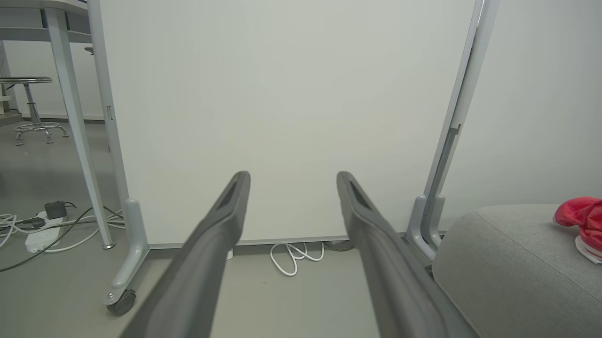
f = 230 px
What is the distance between the camera and the spot at (283,90)?
632 mm

Of the spot at (201,95) and the spot at (422,114), which one is farther from the camera?
the spot at (422,114)

Is the spot at (474,311) further away from the camera than the spot at (136,118)? True or false?
false

Which is further into the scene, the spot at (195,246) or the spot at (542,287)?
the spot at (542,287)

distance from the spot at (136,118) to the spot at (542,287)?
946 mm

